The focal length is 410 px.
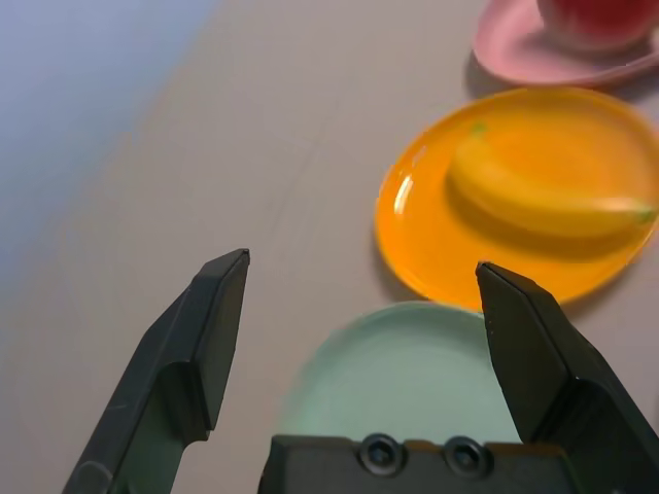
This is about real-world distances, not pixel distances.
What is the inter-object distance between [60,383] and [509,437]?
0.554 meters

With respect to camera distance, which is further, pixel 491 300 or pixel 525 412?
pixel 491 300

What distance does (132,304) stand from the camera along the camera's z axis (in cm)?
53.0

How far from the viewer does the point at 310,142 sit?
486 millimetres

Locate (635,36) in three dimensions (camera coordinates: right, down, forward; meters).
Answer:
(0.227, -0.155, 0.294)

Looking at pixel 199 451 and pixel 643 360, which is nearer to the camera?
pixel 643 360

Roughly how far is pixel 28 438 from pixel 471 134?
0.627m

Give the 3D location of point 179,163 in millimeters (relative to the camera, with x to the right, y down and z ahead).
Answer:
(-239, -138, 656)

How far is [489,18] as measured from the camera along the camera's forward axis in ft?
1.268

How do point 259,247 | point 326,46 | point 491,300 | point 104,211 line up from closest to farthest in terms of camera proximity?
1. point 491,300
2. point 259,247
3. point 326,46
4. point 104,211

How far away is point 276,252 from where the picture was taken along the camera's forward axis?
426mm

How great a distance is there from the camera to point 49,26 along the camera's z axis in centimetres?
72.0

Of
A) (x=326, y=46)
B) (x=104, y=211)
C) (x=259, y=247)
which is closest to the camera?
(x=259, y=247)

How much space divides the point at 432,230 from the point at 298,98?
31.9 centimetres

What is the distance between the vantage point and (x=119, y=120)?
752 millimetres

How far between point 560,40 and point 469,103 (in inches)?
3.37

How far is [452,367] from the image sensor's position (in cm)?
26.3

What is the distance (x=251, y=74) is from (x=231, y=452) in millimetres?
574

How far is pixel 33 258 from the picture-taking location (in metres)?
0.708

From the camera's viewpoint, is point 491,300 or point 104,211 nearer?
point 491,300

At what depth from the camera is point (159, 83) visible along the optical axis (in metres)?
0.806

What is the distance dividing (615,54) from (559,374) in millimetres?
339

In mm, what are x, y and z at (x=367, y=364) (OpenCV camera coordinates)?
(29, 83, 289)
